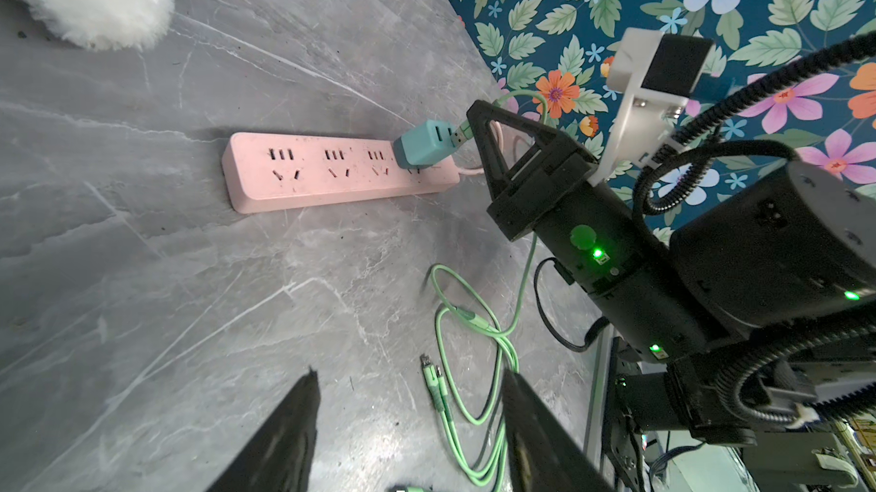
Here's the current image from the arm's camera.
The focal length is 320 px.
(1) I'm aiming for the pink power strip: left or right from here?
1. left
2. right
Solution: 1
(2) How far forward must the end effector still travel before its fingertips draw level with the pink power strip?
1. 0.22 meters
2. 0.14 meters
Solution: 2
